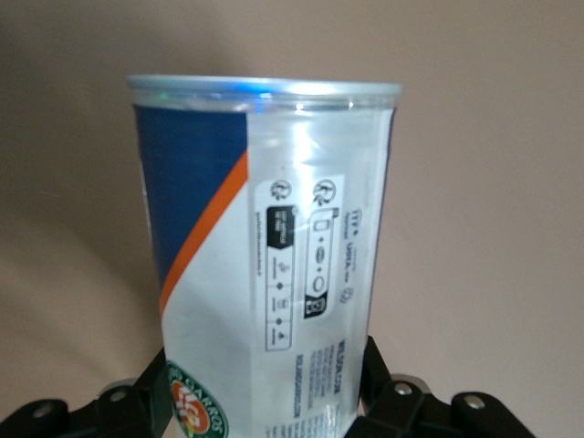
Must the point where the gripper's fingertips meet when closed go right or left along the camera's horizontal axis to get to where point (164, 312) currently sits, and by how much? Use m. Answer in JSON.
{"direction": "left", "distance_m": 0.026}

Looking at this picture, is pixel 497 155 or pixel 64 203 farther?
pixel 497 155

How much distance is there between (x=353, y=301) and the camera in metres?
0.101

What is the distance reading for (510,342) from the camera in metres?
0.285

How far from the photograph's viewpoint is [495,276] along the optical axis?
0.264 metres

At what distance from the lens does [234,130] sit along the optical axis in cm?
7.8

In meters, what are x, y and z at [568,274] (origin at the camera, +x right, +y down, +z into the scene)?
(0.220, 0.043, 0.280)

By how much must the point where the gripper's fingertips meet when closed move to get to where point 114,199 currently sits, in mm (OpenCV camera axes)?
(-87, -71, 27)

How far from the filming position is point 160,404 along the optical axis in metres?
0.125

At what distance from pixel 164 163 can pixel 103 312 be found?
0.160m

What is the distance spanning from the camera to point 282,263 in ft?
0.287

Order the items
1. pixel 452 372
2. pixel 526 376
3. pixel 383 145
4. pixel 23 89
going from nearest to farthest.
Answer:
1. pixel 383 145
2. pixel 23 89
3. pixel 452 372
4. pixel 526 376

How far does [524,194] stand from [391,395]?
0.688ft

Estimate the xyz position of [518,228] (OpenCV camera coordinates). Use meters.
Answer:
(0.165, 0.006, 0.257)

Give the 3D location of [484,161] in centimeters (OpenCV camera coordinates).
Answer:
(12.8, -3.9, 23.6)

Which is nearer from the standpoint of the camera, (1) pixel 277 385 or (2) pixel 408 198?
(1) pixel 277 385

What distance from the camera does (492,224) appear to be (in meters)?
0.251

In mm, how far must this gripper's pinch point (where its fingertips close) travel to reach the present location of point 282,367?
70

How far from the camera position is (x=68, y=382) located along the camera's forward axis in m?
0.213

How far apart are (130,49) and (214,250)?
14.2 cm

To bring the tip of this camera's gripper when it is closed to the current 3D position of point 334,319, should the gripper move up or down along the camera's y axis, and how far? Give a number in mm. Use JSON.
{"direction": "up", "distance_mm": 32}

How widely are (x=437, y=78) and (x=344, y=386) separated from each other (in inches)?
7.39

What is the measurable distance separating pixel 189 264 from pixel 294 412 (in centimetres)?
5.4

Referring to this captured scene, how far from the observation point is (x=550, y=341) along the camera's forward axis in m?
0.295

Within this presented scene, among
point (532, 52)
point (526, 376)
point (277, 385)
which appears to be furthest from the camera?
point (526, 376)

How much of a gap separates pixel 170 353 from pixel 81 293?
0.417ft

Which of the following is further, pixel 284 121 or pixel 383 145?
pixel 383 145
